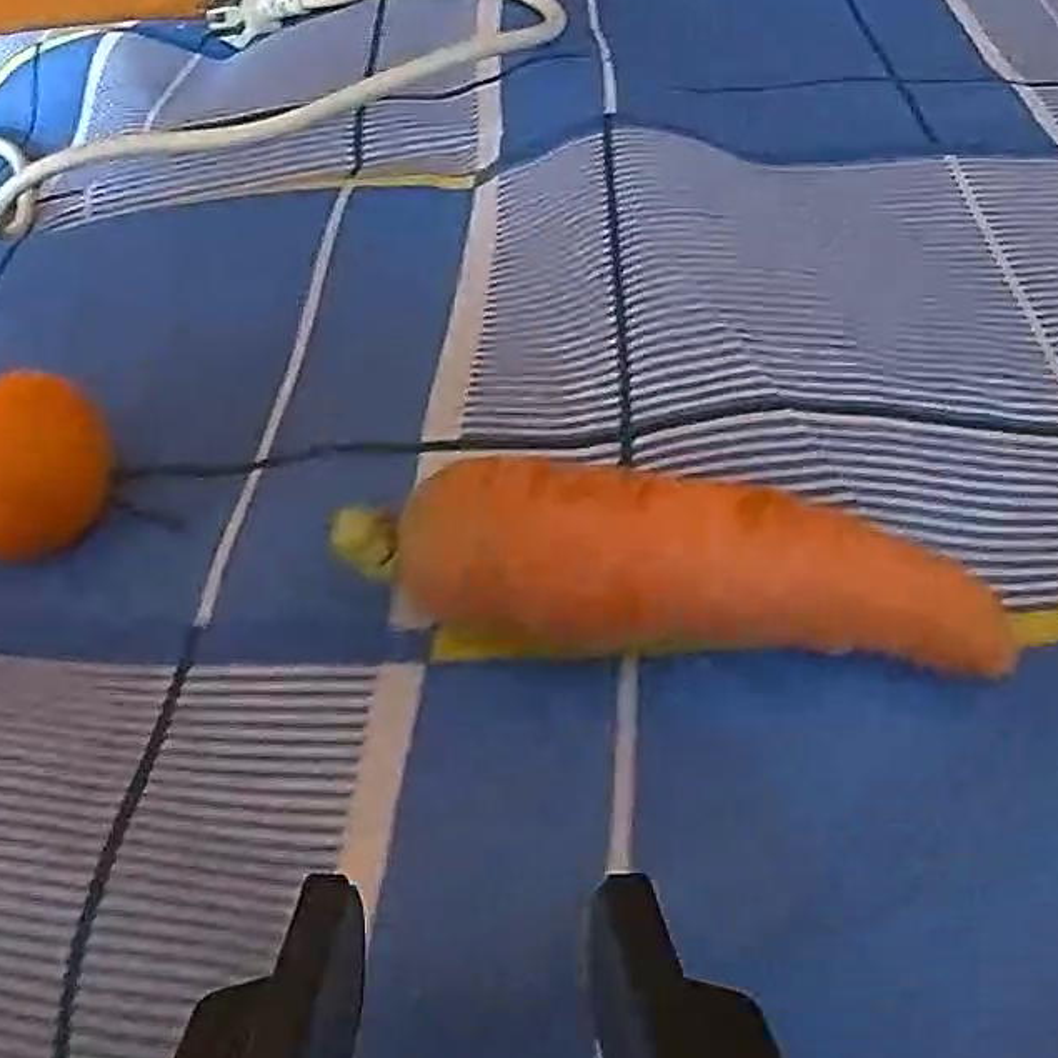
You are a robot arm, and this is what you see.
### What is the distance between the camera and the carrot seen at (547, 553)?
I'd say 15 cm.

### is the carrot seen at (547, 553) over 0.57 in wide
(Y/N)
Y.

